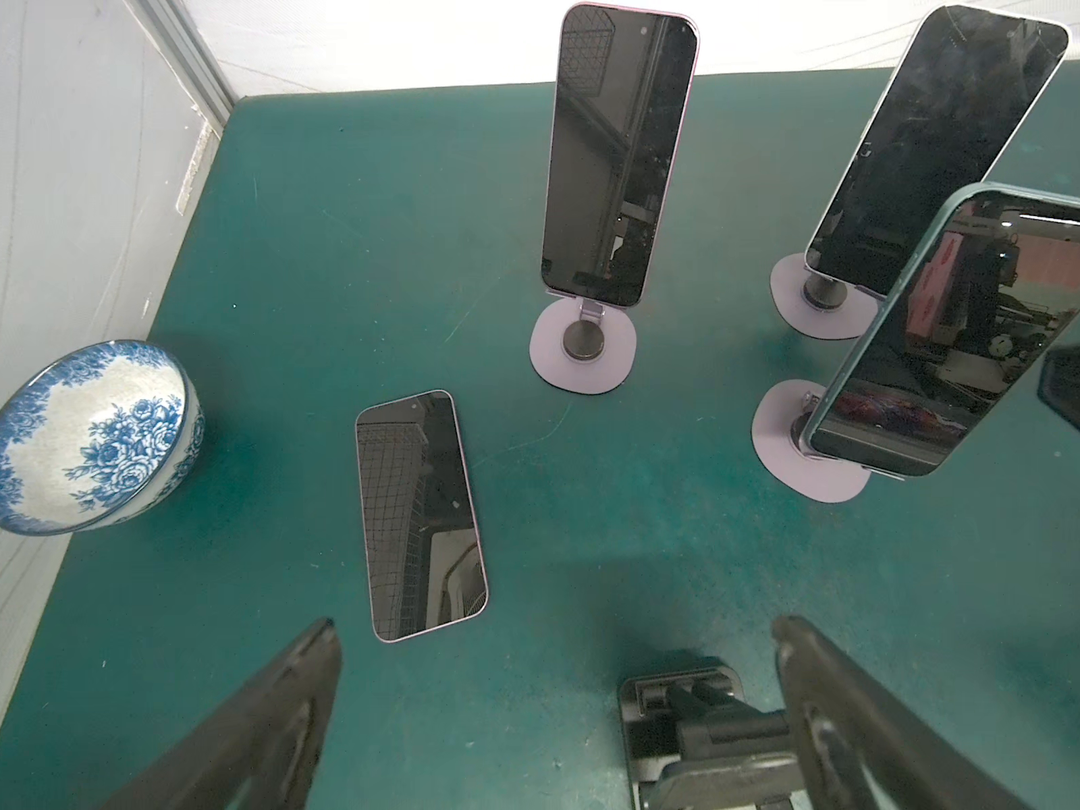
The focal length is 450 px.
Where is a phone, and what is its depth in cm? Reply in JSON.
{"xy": [1016, 257], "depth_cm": 18.9}
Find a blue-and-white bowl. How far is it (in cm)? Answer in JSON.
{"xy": [93, 440], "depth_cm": 31.4}
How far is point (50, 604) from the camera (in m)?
0.282
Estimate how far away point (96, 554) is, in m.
0.296
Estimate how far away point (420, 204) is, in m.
0.424
